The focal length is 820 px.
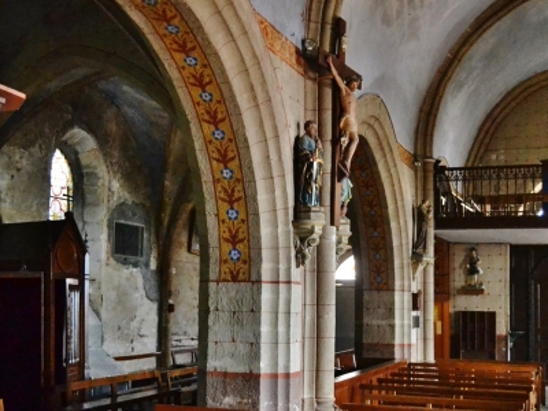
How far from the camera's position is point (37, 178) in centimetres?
1225

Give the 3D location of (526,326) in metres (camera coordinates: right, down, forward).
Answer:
(5.93, 2.85, 19.48)

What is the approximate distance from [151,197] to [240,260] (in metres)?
7.10

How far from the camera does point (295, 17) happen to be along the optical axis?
9.08 metres

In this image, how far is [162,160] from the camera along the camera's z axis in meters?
14.8

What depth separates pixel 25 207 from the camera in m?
12.0

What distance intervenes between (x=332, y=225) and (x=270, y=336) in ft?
5.99

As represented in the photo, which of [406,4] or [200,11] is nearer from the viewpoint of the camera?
[200,11]

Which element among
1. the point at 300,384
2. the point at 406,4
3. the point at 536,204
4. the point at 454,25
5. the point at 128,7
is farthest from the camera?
the point at 536,204

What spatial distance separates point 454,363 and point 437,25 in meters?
5.79

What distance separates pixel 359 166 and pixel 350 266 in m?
10.1

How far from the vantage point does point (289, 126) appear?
8572mm

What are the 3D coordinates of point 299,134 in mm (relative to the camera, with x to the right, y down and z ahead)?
(269, -754, 8818)

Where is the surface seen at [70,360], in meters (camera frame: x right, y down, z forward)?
(-2.70, 2.06, 10.75)

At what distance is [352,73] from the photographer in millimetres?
9509

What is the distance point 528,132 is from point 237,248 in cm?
1464

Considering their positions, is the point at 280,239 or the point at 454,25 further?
the point at 454,25

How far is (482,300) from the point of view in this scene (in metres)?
19.4

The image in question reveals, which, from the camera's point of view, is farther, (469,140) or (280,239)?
(469,140)

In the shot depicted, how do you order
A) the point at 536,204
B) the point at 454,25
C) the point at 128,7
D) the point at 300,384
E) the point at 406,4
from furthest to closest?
the point at 536,204, the point at 454,25, the point at 406,4, the point at 300,384, the point at 128,7

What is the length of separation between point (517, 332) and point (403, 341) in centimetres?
635

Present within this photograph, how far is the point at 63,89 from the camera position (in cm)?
1172

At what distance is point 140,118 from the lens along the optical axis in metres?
14.2
